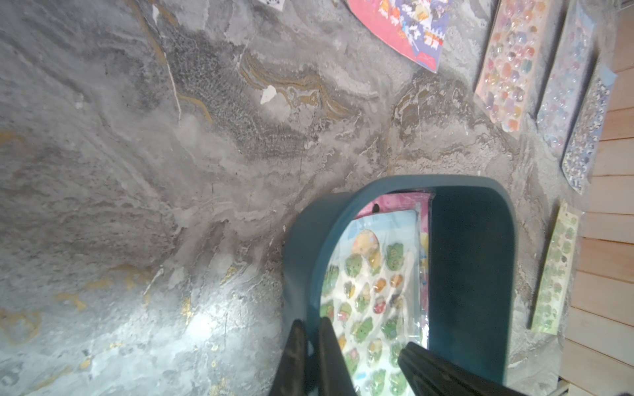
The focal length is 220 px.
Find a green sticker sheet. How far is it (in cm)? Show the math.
Pixel: (555, 275)
Opposite edges: (544, 332), (569, 206)
Span in the image = √((569 − 544)² + (332 − 206)²) = 128 px
Real span ≈ 19.5 cm
Depth = focal length × real span / span in the image = 220 × 19.5 / 128 = 33.5 cm
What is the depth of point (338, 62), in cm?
15.3
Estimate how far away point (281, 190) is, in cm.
14.3
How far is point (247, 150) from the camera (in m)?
0.13
